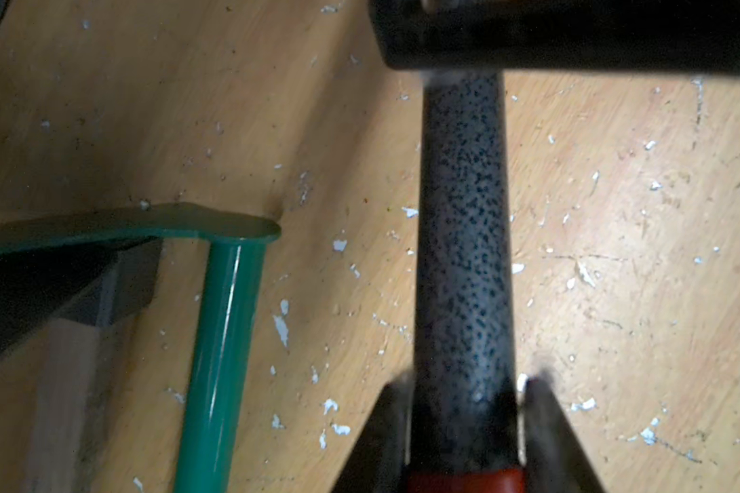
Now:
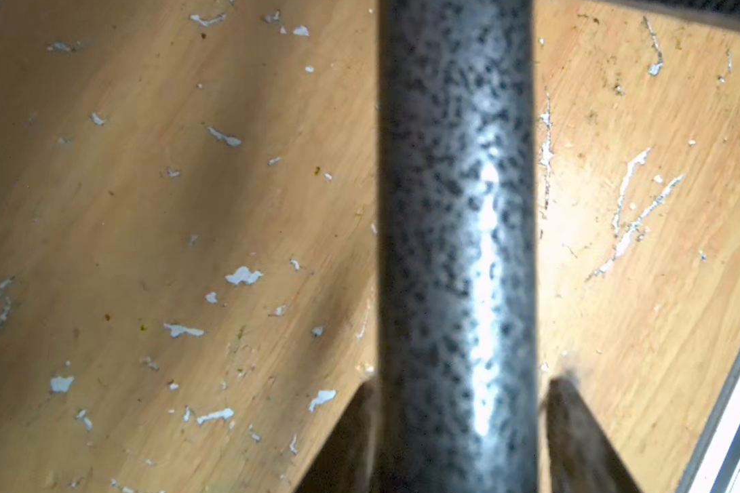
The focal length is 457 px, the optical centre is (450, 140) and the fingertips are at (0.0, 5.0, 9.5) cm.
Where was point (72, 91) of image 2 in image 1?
[337, 40]
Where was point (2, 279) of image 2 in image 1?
[301, 172]
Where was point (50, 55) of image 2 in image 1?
[322, 15]
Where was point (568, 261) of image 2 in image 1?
[719, 169]
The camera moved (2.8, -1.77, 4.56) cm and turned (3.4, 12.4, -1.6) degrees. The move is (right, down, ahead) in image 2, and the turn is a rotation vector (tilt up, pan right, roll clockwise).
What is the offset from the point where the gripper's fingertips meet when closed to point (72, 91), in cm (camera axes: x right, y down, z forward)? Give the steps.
In image 1: (337, 40)
Lens distortion: small
With the camera's turn undone = (337, 40) rotated by (-3.4, -12.4, 1.6) degrees = (229, 56)
Shift in x = 229 - 72 = 157 px
Pixels from centre = 229 - 450 = -221 px
Depth = (focal length · move right - pixels from centre · move ahead) / shift = (457 · 2.8 - (-221) · 4.56) / 157 = (1279.6 - (-1007.76)) / 157 = 2287.36 / 157 = 14.6 cm
Right of the camera = (x - centre x) · depth / focal length = (72 - 450) · 14.6 / 457 = -12.1 cm
Down from the camera = (y - centre y) · depth / focal length = (91 - 140) · 14.6 / 457 = -1.6 cm
From the fingertips = (right, down, depth) - fingertips = (-12.1, -1.6, 14.6) - (0.0, 5.0, 9.5) = (-12.1, -6.6, 5.1) cm
Would closing now pinch that exact spot? no
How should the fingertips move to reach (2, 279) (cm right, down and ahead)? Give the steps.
In image 1: (301, 172)
Lens distortion: small
With the camera's turn undone = (301, 172) rotated by (-3.4, -12.4, 1.6) degrees = (179, 198)
Shift in x = 179 - 2 = 177 px
Pixels from centre = 179 - 450 = -271 px
Depth = (focal length · move right - pixels from centre · move ahead) / shift = (457 · 2.8 - (-271) · 4.56) / 177 = (1279.6 - (-1235.76)) / 177 = 2515.36 / 177 = 14.2 cm
Right of the camera ≈ -14.0 cm
Down from the camera ≈ 4.1 cm
From the fingertips = (right, down, depth) - fingertips = (-14.0, 4.1, 14.2) - (0.0, 5.0, 9.5) = (-14.0, -0.9, 4.7) cm
Would closing now pinch that exact spot? no
